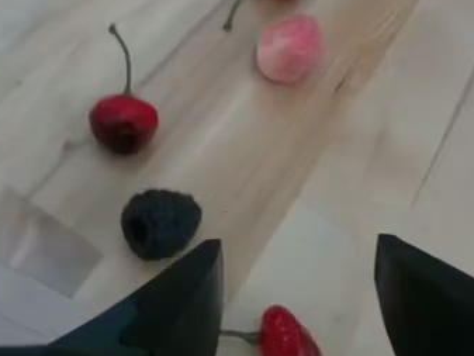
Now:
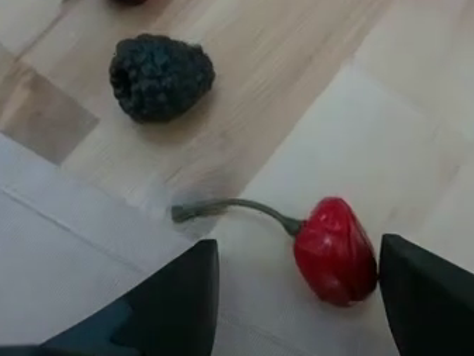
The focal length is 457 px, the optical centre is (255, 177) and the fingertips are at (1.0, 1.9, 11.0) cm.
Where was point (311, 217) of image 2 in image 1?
[264, 322]
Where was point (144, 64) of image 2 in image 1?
[159, 218]
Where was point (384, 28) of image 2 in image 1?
[320, 173]
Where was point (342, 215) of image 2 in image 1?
[287, 318]
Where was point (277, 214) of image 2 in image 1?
[240, 333]
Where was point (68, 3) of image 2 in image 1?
[68, 149]
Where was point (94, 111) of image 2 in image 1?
[100, 247]
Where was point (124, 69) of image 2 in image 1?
[143, 222]
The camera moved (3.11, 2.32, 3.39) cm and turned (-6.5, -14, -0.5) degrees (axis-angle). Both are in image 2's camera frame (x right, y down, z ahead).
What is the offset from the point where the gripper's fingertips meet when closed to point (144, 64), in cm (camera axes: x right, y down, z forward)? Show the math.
Match in image 1: (159, 218)
Lens distortion: small
Corrected for the turn = (159, 218) rotated by (6.5, 14, 0.5) degrees = (272, 165)
Disparity in x = 272 - 144 = 128 px
Pixels from centre = 272 - 255 = 17 px
Depth = (focal length * move right - pixels from centre * move ahead) / disparity = (457 * 3.11 - 17 * 3.39) / 128 = (1421.27 - 57.63) / 128 = 1363.64 / 128 = 10.7 cm
Right of the camera = (x - centre x) * depth / focal length = (144 - 255) * 10.7 / 457 = -2.6 cm
Down from the camera = (y - centre y) * depth / focal length = (64 - 177) * 10.7 / 457 = -2.6 cm
Offset = (right, down, depth) - fingertips = (-2.6, -2.6, 10.7) - (1.0, 1.9, 11.0) = (-3.6, -4.5, -0.3) cm
Would closing now pinch that exact spot? no
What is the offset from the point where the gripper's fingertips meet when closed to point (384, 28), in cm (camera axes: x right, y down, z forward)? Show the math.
Match in image 1: (320, 173)
Lens distortion: small
Corrected for the turn = (320, 173) rotated by (6.5, 14, 0.5) degrees = (442, 120)
Disparity in y = 120 - 28 = 92 px
Pixels from centre = 120 - 177 = -57 px
Depth = (focal length * move down - pixels from centre * move ahead) / disparity = (457 * 2.32 - (-57) * 3.39) / 92 = (1060.24 - (-193.23)) / 92 = 1253.47 / 92 = 13.6 cm
Right of the camera = (x - centre x) * depth / focal length = (384 - 255) * 13.6 / 457 = 3.8 cm
Down from the camera = (y - centre y) * depth / focal length = (28 - 177) * 13.6 / 457 = -4.4 cm
Offset = (right, down, depth) - fingertips = (3.8, -4.4, 13.6) - (1.0, 1.9, 11.0) = (2.8, -6.3, 2.6) cm
Would closing now pinch that exact spot? no
